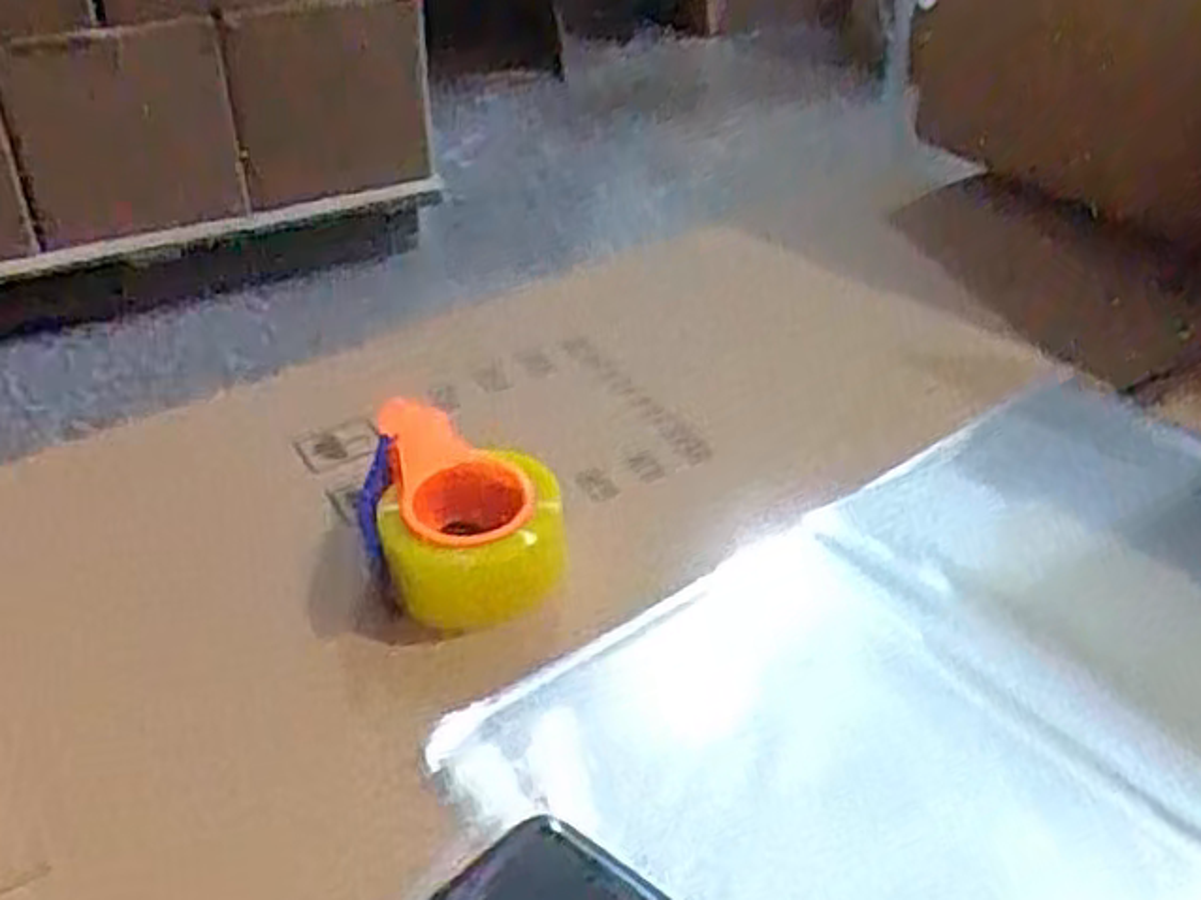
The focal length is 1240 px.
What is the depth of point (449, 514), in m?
0.742
